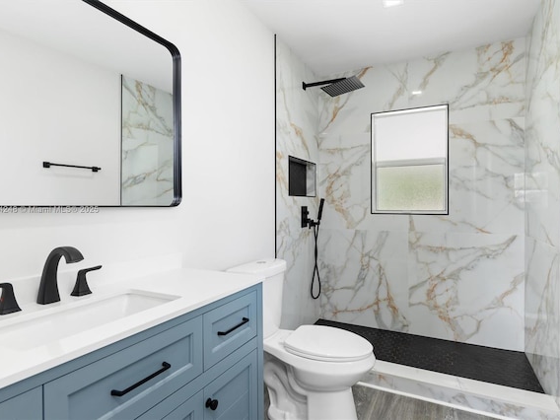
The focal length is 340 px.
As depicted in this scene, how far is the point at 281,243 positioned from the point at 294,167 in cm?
69

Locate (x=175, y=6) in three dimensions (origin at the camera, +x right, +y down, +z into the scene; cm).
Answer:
(-49, -95, 161)

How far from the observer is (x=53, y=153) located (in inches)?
45.2

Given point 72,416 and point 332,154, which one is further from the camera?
point 332,154

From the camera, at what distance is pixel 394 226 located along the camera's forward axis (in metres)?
3.00

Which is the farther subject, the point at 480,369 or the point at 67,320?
the point at 480,369

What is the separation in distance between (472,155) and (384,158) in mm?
712

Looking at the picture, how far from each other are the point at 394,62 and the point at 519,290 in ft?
6.92

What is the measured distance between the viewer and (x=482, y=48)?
2.70m

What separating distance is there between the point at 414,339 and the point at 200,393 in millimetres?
2251

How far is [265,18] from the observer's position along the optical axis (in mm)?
2315

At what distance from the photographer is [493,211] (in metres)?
2.66

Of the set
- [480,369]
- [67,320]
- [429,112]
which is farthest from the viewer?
[429,112]

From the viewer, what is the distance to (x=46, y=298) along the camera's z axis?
1.08 m

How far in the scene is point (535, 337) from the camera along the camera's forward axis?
2.24 metres

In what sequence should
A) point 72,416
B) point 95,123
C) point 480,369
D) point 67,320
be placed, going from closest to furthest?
point 72,416 < point 67,320 < point 95,123 < point 480,369

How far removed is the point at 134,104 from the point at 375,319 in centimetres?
261

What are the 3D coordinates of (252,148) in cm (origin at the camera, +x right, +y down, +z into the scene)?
(-17, -40, 223)

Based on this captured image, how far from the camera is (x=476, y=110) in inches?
107

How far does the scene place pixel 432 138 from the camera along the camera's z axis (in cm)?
291

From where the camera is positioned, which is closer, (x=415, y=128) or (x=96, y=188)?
(x=96, y=188)

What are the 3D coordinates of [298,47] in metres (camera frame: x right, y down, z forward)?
(0.15, -1.29, 2.74)

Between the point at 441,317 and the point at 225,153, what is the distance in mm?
2226
